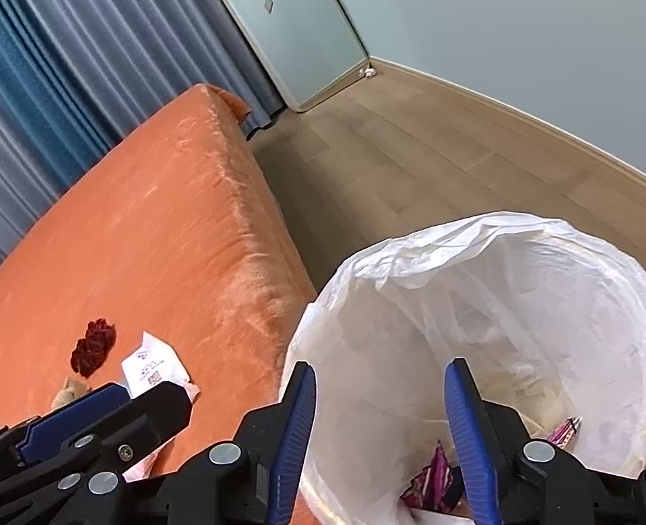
What's the distance to the point at (54,47) from the camera position? Measure in centimeters.
About 152.0 cm from the camera.
depth check: the point at (529,130) vs the point at (81,373), which is farther
The point at (529,130) is deeper.
I want to know how far the point at (147,441) is from the point at (499,499). Measure in centimeters.
Straight line: 10.8 cm.
please estimate depth for the point at (461,391)
Measure in centimeters.
Roughly 10.2 cm.
